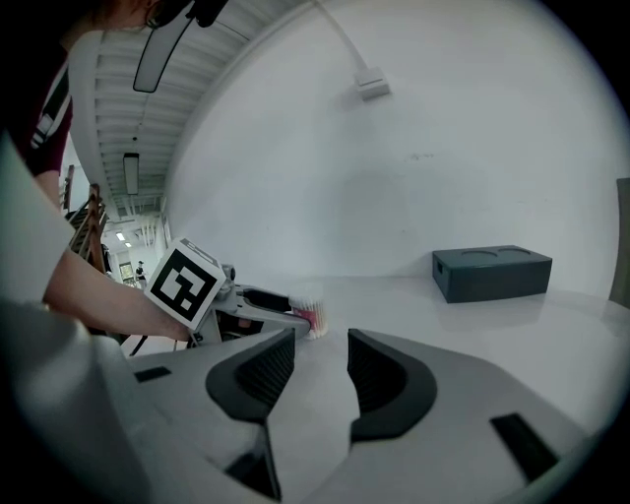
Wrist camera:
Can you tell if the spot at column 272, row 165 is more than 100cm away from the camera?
No
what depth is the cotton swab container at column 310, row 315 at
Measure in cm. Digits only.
20.7
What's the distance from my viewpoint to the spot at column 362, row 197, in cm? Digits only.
40.2
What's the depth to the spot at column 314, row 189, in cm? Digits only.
47.1
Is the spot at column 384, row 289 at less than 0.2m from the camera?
No
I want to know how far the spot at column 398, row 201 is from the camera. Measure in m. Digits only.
0.357
